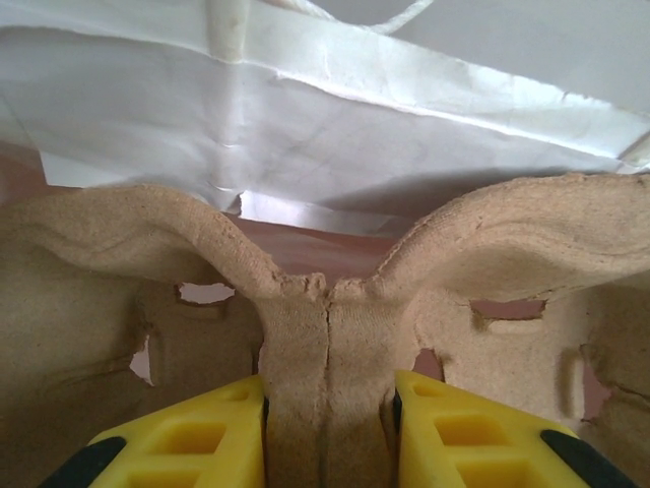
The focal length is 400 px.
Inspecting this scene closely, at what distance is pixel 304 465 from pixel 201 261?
0.05 metres

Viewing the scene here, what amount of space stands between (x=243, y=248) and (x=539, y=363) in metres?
0.09

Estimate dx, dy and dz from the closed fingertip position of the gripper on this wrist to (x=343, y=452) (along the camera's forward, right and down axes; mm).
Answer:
(-23, 2, 2)

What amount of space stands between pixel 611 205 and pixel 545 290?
0.03 m

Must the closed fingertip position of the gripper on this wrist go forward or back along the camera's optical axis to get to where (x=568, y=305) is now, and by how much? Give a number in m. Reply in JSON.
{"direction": "forward", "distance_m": 0.019}

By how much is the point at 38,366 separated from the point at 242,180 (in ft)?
0.24

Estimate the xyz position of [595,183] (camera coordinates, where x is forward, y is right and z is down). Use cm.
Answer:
(7.4, 5.1, -1.1)

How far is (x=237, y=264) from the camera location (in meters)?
0.07

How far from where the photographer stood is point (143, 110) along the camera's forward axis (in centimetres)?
7.9

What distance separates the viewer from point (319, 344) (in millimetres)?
71

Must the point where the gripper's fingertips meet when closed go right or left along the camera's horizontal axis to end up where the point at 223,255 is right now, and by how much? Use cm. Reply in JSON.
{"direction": "left", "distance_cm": 2.0}

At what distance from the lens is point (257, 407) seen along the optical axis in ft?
0.24

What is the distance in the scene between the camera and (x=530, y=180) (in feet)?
0.24

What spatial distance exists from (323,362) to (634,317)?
0.09 m

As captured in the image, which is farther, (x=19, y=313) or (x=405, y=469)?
(x=19, y=313)

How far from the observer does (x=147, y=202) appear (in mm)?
76

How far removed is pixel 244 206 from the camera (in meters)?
0.10

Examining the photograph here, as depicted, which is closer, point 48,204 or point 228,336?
point 48,204

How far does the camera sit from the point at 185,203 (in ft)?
0.24

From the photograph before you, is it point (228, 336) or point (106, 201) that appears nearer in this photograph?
point (106, 201)

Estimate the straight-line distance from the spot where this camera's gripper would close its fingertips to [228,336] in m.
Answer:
0.03

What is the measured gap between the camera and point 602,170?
8.3cm

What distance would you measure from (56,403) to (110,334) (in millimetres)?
21

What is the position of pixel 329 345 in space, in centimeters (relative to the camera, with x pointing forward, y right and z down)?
(7.2, 0.1, 1.8)

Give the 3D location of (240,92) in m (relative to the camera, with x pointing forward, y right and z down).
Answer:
(0.074, -0.016, -0.028)
